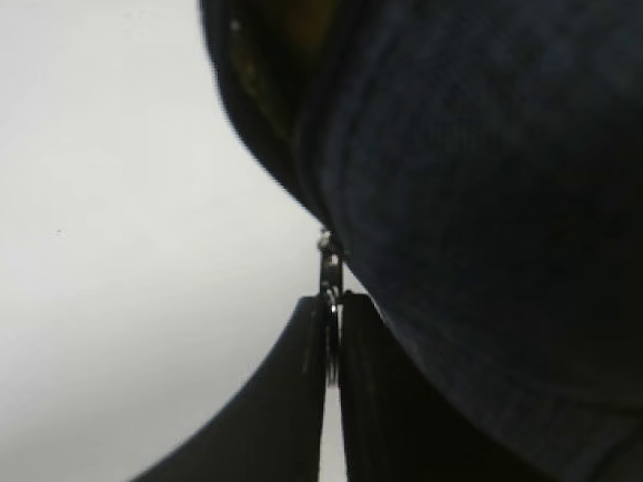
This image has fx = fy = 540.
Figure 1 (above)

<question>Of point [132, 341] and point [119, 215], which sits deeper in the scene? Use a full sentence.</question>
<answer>Of point [132, 341] and point [119, 215], the camera is farther from point [119, 215].</answer>
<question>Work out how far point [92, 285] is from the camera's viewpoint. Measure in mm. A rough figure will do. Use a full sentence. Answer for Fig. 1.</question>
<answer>The distance from the camera to point [92, 285] is 219 mm.</answer>
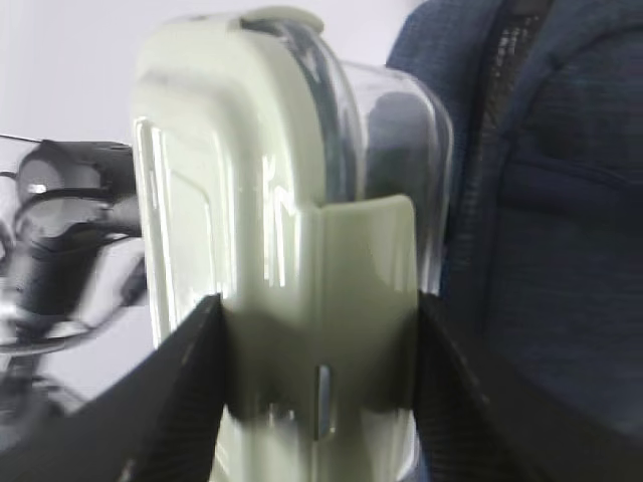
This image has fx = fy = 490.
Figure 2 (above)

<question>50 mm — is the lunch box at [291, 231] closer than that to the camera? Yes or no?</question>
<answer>no</answer>
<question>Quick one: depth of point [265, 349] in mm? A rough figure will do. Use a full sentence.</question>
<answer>Along the camera's viewing axis, point [265, 349] is 99 mm out.</answer>
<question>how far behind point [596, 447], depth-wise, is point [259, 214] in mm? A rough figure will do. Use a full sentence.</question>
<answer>Measured from the camera, point [259, 214] sits behind point [596, 447] by 34 mm.</answer>
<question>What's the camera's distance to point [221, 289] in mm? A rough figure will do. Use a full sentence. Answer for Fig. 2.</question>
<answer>The distance between the lens and point [221, 289] is 109 mm.</answer>
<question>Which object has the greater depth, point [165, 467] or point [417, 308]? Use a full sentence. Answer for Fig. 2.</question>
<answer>Between point [165, 467] and point [417, 308], the greater distance from the camera belongs to point [417, 308].</answer>
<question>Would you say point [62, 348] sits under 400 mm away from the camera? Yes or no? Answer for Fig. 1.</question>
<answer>yes</answer>
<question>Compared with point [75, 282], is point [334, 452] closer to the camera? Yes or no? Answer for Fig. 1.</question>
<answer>yes</answer>
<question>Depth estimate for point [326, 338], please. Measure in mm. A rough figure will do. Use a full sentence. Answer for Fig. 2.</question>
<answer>The z-distance from the camera to point [326, 338] is 91 mm.</answer>
